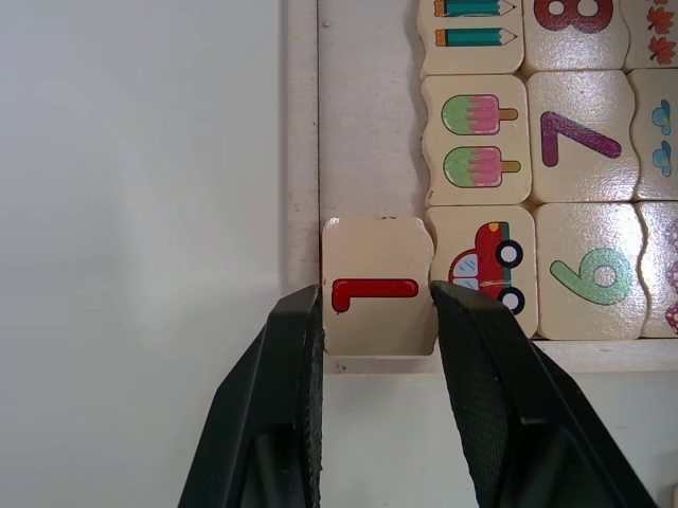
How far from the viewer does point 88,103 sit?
4.54 inches

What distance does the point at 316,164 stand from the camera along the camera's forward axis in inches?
4.34

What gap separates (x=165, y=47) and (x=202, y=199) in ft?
0.148

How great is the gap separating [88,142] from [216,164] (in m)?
0.037

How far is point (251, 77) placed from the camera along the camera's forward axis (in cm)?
11.5

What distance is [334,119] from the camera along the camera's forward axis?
112mm

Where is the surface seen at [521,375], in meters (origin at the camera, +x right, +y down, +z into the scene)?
(0.028, 0.019, 0.064)

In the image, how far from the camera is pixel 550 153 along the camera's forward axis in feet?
0.354

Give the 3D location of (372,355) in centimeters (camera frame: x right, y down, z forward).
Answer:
(0.8, 2.4, 9.7)

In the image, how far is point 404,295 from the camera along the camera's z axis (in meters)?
0.097

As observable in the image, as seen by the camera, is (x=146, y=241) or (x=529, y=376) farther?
(x=146, y=241)

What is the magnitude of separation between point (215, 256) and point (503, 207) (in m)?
0.077

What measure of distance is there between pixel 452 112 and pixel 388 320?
5.7 cm

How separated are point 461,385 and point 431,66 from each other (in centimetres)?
8.1

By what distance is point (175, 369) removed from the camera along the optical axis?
0.110m

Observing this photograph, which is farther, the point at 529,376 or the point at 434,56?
the point at 434,56

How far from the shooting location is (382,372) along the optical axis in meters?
0.108

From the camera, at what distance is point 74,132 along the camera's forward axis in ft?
0.376

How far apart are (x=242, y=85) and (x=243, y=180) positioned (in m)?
0.027

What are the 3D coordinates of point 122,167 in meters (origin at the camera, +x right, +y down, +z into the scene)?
(-0.060, -0.023, 0.114)
